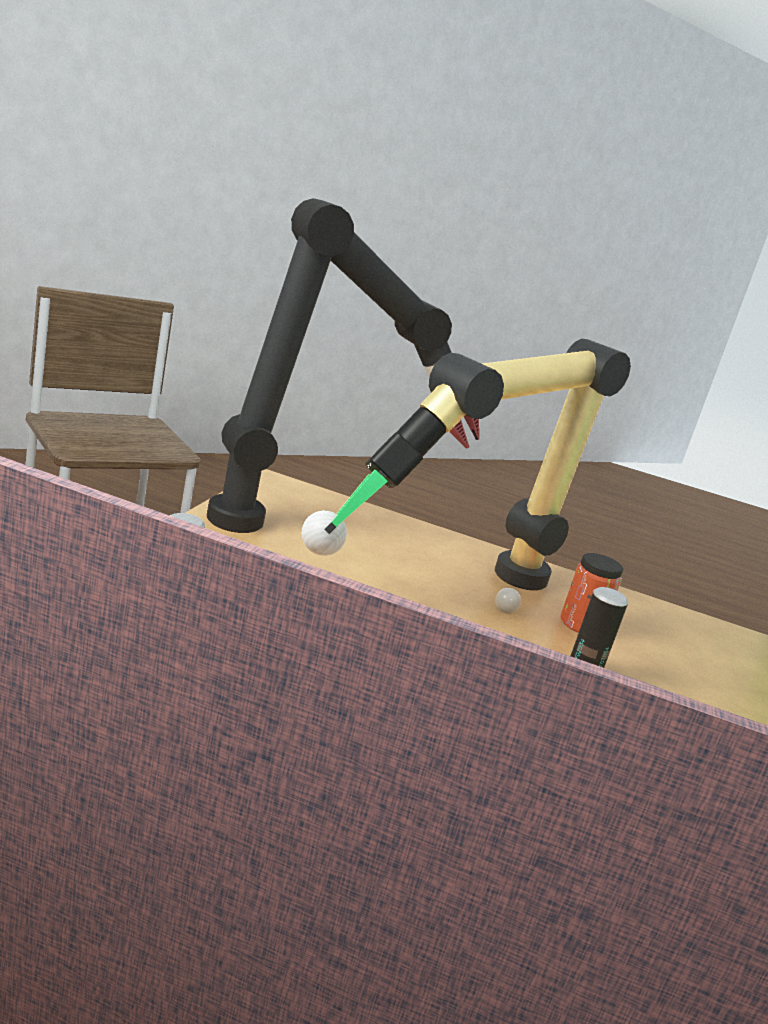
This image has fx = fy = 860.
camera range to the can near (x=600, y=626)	127 cm.
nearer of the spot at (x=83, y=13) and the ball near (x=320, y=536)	The ball near (x=320, y=536).
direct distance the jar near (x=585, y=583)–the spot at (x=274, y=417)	59 cm.
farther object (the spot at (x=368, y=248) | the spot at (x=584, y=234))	The spot at (x=584, y=234).
